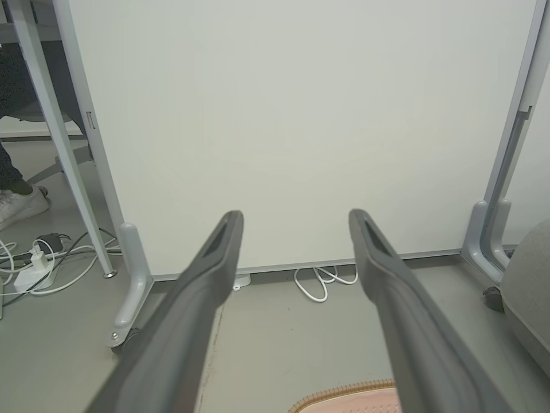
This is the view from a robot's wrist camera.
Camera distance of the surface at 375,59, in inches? 22.3 inches.
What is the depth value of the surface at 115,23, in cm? 53.4 centimetres.
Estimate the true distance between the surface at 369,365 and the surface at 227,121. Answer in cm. 62.2 centimetres.
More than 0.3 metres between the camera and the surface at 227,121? Yep.
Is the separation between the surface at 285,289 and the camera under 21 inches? Nope.
